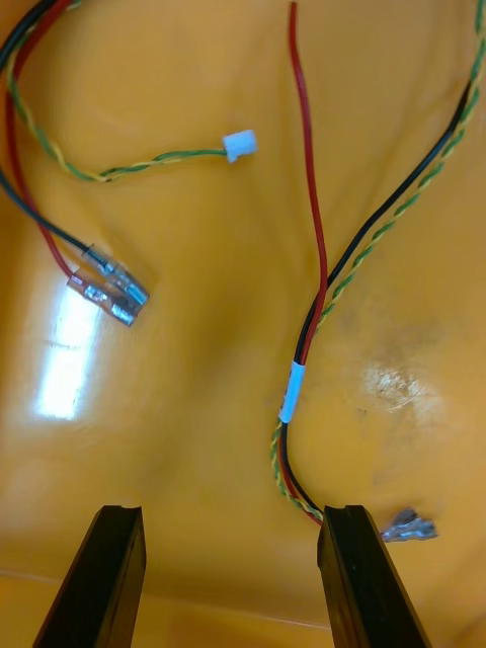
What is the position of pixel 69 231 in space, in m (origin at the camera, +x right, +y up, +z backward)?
(-0.047, 0.026, -0.112)

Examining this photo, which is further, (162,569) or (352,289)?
(162,569)

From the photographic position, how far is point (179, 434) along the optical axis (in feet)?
0.479

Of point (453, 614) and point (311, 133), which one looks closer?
point (311, 133)

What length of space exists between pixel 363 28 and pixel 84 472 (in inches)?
6.52

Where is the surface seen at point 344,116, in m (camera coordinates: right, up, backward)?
(0.029, 0.054, -0.104)

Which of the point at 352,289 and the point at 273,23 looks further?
the point at 352,289

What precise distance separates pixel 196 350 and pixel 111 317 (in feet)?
0.095

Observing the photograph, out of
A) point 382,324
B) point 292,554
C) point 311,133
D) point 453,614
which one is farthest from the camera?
point 453,614

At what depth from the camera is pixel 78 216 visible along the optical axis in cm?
11.1

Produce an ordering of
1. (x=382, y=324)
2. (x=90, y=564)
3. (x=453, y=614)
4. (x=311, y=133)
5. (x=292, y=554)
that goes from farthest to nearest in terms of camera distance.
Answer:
1. (x=453, y=614)
2. (x=292, y=554)
3. (x=382, y=324)
4. (x=311, y=133)
5. (x=90, y=564)

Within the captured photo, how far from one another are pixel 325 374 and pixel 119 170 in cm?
9.1

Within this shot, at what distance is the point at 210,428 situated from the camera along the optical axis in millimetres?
145

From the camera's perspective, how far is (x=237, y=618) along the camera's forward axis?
0.197 metres

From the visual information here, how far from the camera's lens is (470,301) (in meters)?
0.129

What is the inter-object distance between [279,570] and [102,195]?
0.177 meters

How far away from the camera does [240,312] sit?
126 millimetres

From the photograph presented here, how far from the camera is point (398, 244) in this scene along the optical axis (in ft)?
0.392

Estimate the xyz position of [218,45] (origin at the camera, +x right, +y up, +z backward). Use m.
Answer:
(-0.004, 0.067, -0.096)

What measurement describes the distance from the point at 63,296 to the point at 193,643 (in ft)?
0.563

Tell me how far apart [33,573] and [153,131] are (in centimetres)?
19.1

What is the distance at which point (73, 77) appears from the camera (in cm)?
9.7

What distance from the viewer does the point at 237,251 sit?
0.118 m
